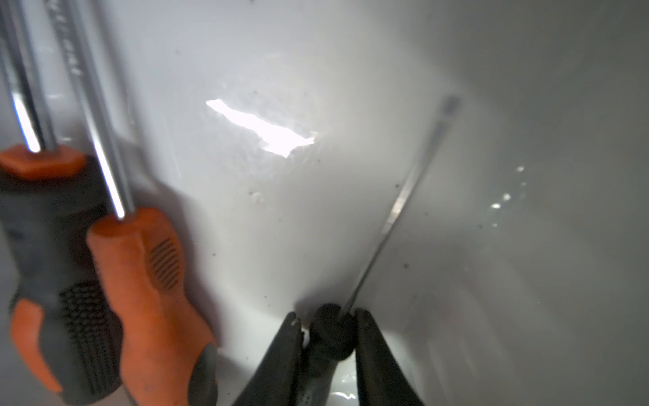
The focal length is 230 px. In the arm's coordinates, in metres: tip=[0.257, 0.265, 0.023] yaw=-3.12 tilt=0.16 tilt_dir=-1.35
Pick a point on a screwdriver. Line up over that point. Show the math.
Screwdriver: pixel (134, 241)
Where the gripper would land: (326, 328)
Error right in the image ~ -0.059 m
Error up in the image ~ 0.044 m
Image right, in the arm's axes = (cos(yaw), sin(yaw)) = (cos(-3.12), sin(-3.12)) = (-1.000, -0.022)
Image up, in the arm's axes = (-sin(yaw), cos(yaw)) = (0.022, -1.000)
Move = error right * image right + error up * image up = -0.059 * (-1.000, -0.022) + 0.044 * (0.022, -1.000) = (0.060, -0.043) m
Target = tip + move = (0.257, 0.265) + (0.060, -0.043) = (0.317, 0.222) m
Length of the move = sqrt(0.060**2 + (-0.043)**2) = 0.074 m
Lined up before the move (within 0.02 m)? 0.074 >= 0.02, so no
